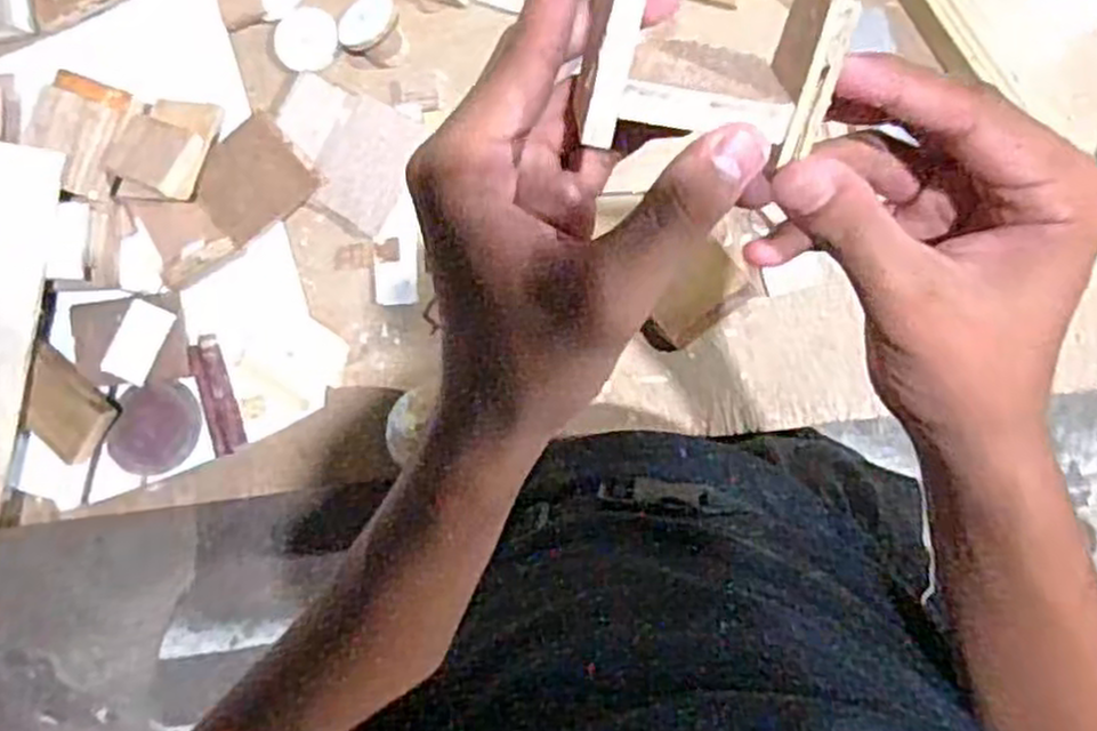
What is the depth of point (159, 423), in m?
0.737
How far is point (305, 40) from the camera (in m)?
0.759
